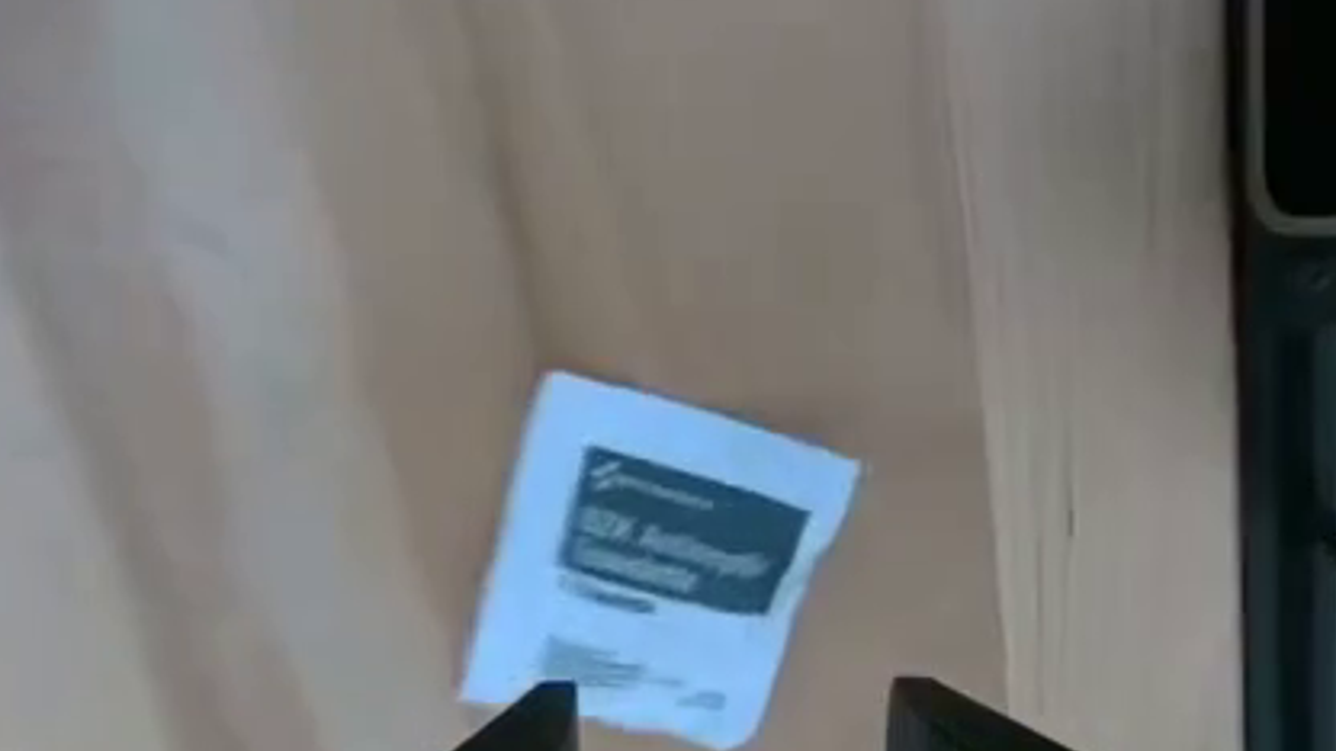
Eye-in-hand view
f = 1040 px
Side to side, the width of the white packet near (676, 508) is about 5 centimeters.
